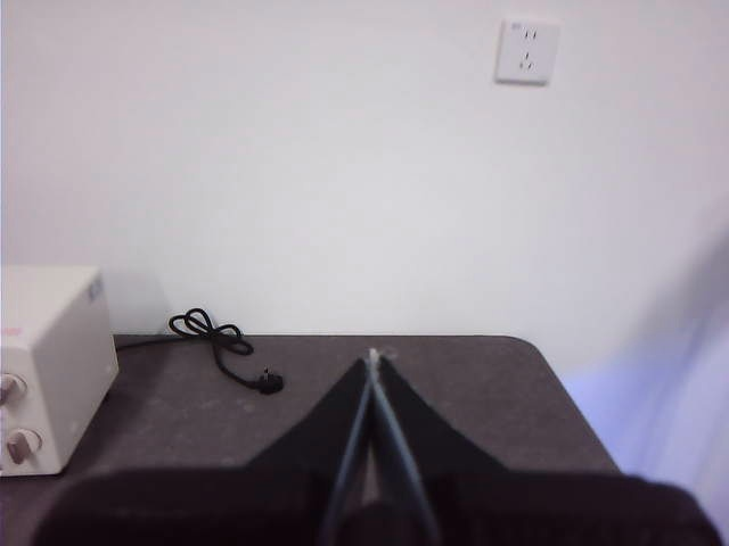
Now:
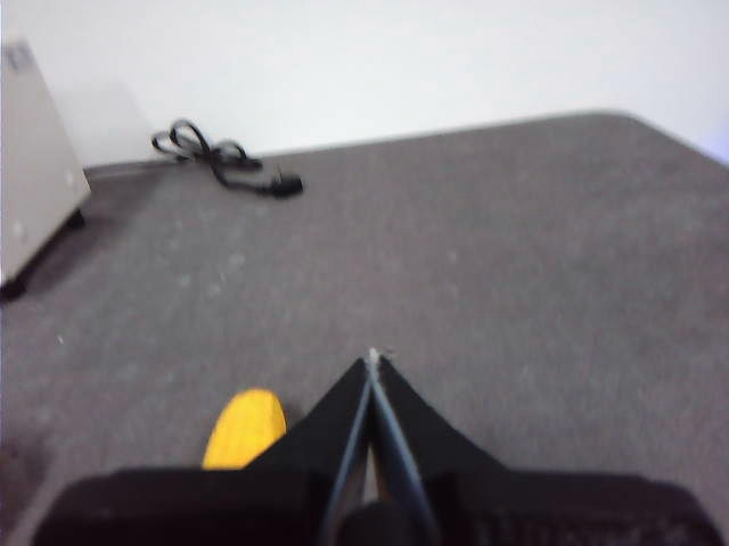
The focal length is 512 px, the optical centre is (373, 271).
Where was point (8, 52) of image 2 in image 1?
[89, 288]
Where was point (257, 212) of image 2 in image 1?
[247, 408]
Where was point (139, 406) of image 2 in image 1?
out of view
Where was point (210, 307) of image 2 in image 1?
hidden
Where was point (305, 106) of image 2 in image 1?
[294, 306]
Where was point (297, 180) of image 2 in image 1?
[280, 381]
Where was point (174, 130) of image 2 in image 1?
[189, 314]
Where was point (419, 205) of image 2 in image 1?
hidden
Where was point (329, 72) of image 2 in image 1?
[317, 286]
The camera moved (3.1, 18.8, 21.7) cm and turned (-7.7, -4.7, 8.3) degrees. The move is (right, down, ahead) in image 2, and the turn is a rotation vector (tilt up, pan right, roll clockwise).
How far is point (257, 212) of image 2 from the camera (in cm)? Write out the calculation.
Same point in image 1: (247, 408)
Lens distortion: small
Corrected for the turn = (247, 408) rotated by (7.7, 4.7, -8.3) degrees = (309, 348)
Disparity in y = 348 - 212 = 136 px
Pixels from centre = 348 - 271 = 77 px
Depth = (focal length × move down - pixels from centre × move ahead) / disparity = (512 × 18.8 - 77 × 21.7) / 136 = (9625.6 - 1670.9) / 136 = 7954.7 / 136 = 58.5 cm
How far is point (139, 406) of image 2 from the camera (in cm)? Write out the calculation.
Same point in image 1: out of view, so can't triangulate
Depth ≈ 33.5 cm
